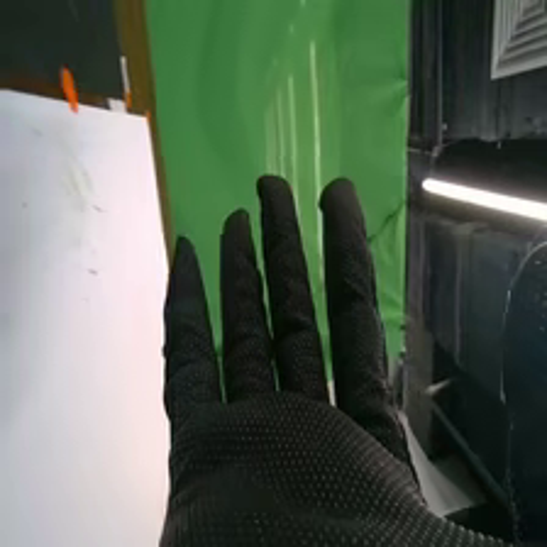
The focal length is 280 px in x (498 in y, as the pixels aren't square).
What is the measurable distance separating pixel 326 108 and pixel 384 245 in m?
0.521

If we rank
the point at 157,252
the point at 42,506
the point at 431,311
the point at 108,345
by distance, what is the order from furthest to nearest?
the point at 431,311 > the point at 157,252 > the point at 108,345 > the point at 42,506

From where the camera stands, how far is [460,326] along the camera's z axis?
2.070 metres

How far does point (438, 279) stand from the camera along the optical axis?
223.1 centimetres

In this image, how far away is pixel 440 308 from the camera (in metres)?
2.236

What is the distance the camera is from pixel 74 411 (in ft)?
0.680

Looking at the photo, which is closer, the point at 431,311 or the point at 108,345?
the point at 108,345

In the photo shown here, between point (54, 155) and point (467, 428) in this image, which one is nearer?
point (54, 155)

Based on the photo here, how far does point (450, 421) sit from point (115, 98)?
2.744 metres

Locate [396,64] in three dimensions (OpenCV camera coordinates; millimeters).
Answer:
(584, -564, 1328)

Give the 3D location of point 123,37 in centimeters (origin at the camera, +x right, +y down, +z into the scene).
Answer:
(-19.3, -16.6, 34.6)

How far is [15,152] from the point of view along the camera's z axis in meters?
0.176

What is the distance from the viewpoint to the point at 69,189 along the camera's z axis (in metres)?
0.223

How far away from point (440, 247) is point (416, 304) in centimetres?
43.9

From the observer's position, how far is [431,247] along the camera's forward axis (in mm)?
2265

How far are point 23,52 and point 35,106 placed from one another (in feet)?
0.064

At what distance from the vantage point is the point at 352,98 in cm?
135.2

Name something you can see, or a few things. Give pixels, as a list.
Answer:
- green curtain (220, 123)
